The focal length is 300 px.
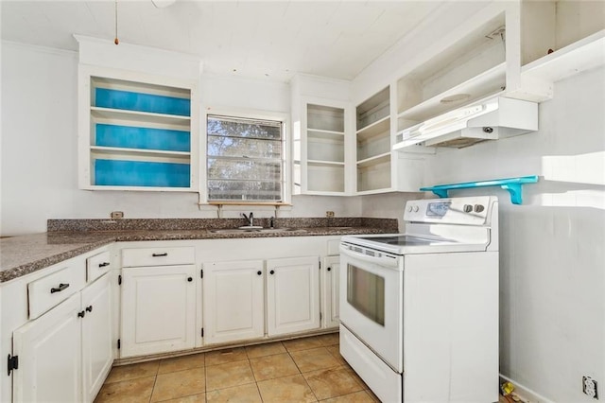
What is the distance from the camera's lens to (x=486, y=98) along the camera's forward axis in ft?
5.29

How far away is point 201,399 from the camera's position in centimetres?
173

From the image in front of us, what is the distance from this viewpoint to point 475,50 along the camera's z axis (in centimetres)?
203

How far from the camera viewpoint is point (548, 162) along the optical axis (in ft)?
5.27

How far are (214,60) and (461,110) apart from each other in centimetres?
210

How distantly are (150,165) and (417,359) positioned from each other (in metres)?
2.52

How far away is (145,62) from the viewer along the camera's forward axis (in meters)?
2.46

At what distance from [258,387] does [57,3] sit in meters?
2.80

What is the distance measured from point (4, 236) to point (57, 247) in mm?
1414

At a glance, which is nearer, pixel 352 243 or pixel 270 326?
pixel 352 243

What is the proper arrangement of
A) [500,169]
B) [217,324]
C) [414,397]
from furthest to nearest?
[217,324] > [500,169] > [414,397]

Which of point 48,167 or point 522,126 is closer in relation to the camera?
point 522,126

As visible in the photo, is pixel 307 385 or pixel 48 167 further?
pixel 48 167

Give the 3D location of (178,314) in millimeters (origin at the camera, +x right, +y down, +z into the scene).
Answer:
(-919, 835, 2184)

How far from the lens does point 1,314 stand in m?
0.91

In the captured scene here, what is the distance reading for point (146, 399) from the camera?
1731 millimetres

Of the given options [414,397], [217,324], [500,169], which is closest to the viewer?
[414,397]

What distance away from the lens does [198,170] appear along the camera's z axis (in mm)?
2623

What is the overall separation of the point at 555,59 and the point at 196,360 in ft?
9.11

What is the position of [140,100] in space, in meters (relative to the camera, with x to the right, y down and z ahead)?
(-1.42, -0.88, 2.59)

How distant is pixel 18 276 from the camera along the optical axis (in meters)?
0.98

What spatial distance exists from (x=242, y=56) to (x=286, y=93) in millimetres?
681

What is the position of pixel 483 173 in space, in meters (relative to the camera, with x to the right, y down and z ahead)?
(1.22, -0.19, 1.99)
